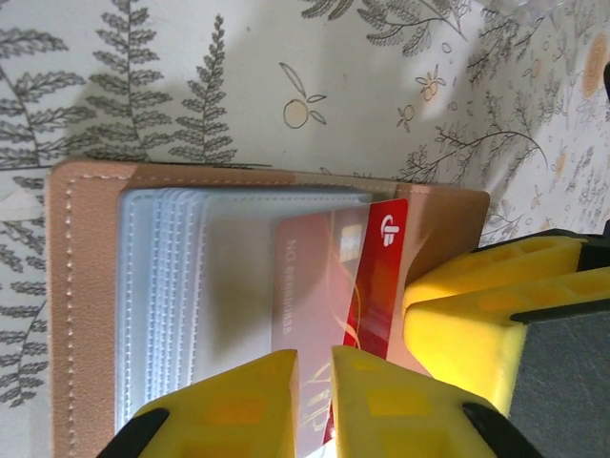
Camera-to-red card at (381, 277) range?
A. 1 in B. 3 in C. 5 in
C
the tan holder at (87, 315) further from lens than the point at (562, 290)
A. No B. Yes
A
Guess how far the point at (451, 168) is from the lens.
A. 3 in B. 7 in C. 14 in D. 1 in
B
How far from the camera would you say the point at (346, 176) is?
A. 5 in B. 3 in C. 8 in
A
